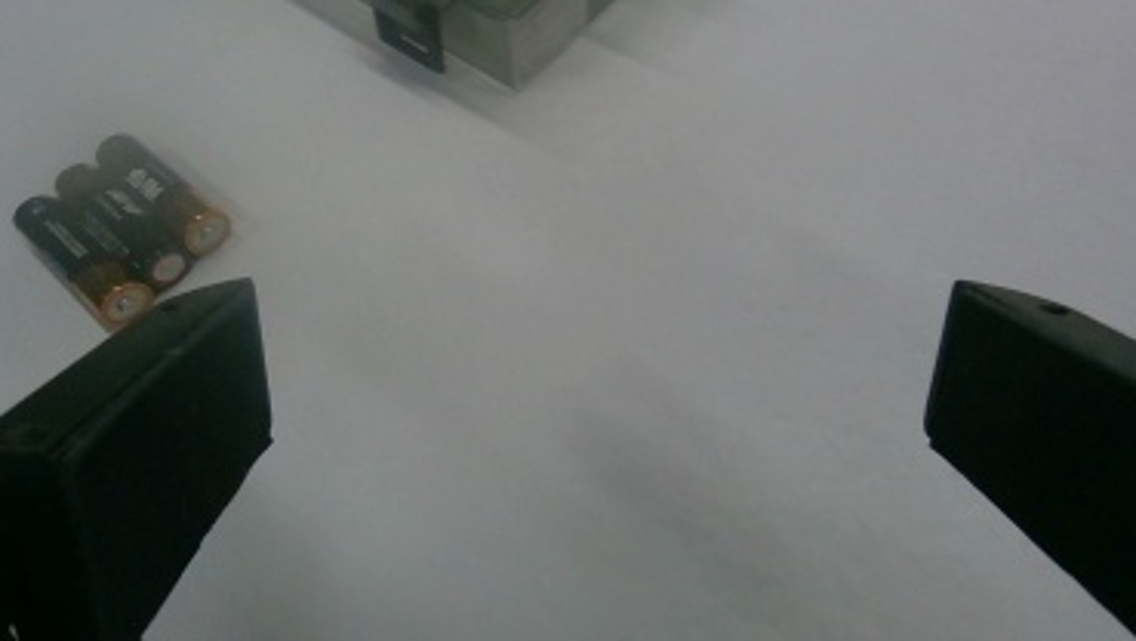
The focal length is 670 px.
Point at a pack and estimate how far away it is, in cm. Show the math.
Pixel: (121, 229)
Edges: (60, 279), (176, 173)
Size in the image = sqrt((176 - 60)^2 + (279 - 173)^2) = 157 px
True size: about 4.2 cm
Depth = focal length * true size / size in the image = 670 * 4.2 / 157 = 17.9 cm
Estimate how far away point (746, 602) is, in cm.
14.2
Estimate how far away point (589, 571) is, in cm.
14.8
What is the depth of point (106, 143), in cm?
20.2
